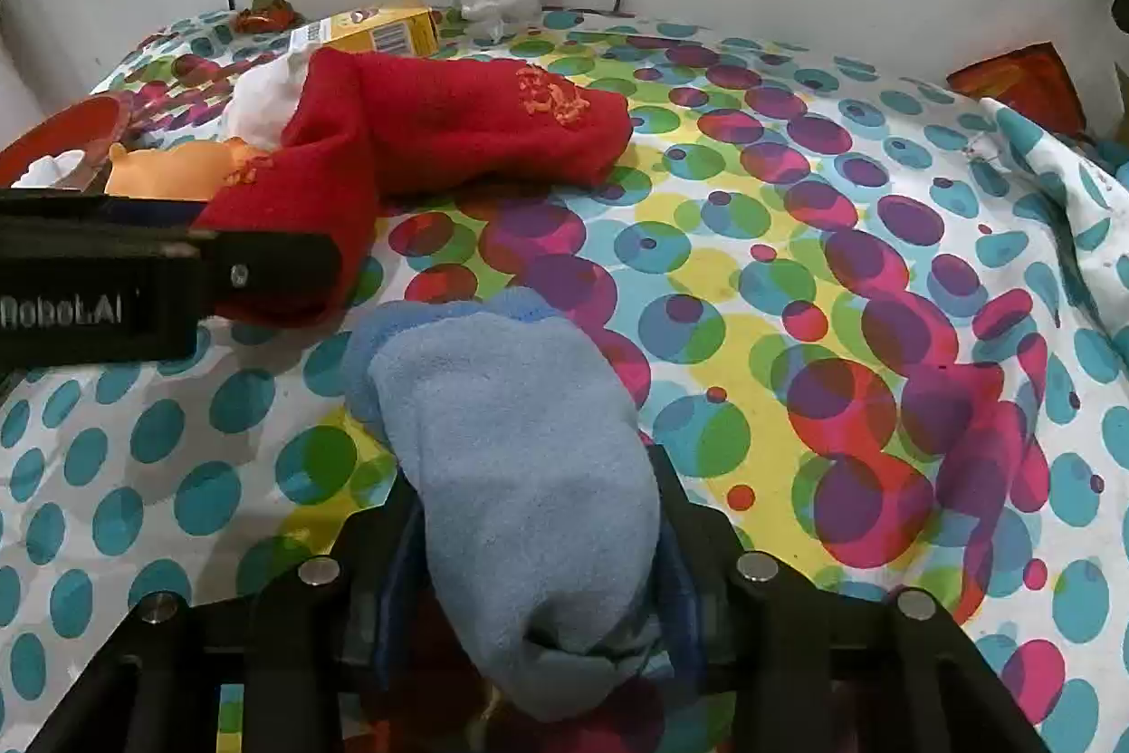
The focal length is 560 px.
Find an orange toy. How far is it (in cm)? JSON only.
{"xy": [188, 170], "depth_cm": 18.0}
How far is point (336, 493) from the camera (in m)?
0.133
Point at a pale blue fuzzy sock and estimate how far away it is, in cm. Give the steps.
Pixel: (495, 403)
Edge pixels: (426, 534), (639, 435)
Size in pixels = sqrt((639 - 426)^2 + (534 - 435)^2) = 235 px
True size: about 4.2 cm
Distance from the camera = focal length * true size / size in pixels = 560 * 4.2 / 235 = 10.0 cm
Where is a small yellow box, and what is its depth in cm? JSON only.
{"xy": [399, 27], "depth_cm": 27.7}
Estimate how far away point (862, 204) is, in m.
0.176
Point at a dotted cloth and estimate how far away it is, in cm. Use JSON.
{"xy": [893, 330], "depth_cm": 14.1}
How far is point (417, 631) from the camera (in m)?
0.108
